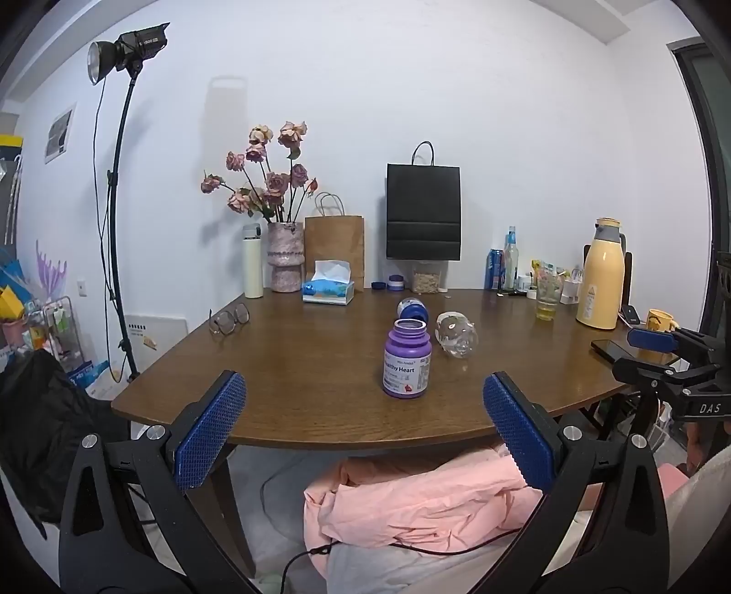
Is the surface at 305,515 set back farther from the camera than the pink blanket @ 411,503? yep
Depth estimate for the surface at 433,162, please. Use mm. 966
Pick the farther one: the surface at 373,169 or the surface at 394,390. surface at 373,169
What's the depth to the surface at 355,203, in mm? 989
Give the depth of the surface at 363,254 relative to the camera. Use mm. 982
